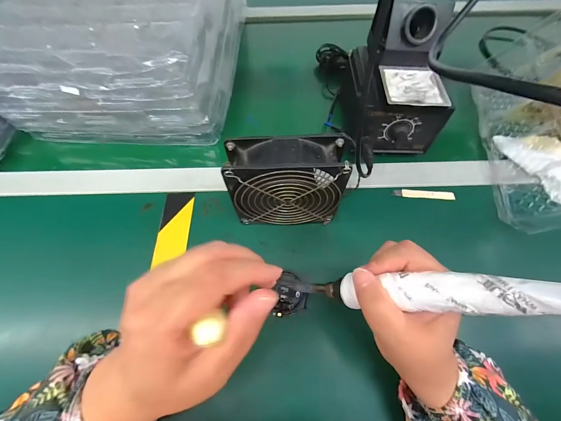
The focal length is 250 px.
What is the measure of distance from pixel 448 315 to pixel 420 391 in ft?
0.24

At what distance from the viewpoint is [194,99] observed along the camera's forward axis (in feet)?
1.07

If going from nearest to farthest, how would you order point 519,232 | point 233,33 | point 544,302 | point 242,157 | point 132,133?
point 544,302 < point 242,157 < point 519,232 < point 132,133 < point 233,33

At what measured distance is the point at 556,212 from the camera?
0.28 meters

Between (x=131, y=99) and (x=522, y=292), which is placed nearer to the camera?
(x=522, y=292)

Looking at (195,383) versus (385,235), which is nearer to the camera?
(195,383)

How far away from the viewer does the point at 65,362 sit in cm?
16.8

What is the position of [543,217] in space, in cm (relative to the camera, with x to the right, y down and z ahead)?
(31.0, 0.8, 29.1)

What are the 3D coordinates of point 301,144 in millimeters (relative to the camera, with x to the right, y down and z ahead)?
(20, -62, 232)

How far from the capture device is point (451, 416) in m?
0.18

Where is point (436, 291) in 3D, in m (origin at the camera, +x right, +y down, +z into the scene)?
(0.091, 0.047, 0.144)

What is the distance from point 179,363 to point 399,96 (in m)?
0.33

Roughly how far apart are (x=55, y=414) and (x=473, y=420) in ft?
0.89

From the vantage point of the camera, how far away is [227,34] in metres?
0.42

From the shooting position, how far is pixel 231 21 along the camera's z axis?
1.471ft

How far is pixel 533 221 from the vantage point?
0.975ft

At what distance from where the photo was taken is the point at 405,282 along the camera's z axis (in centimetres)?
15.9

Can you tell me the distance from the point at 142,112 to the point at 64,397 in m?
0.32

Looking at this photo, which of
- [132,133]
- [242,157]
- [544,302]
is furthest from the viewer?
[132,133]

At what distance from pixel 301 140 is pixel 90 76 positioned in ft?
0.84

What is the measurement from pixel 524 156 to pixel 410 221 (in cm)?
17.1

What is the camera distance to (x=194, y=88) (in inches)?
12.37
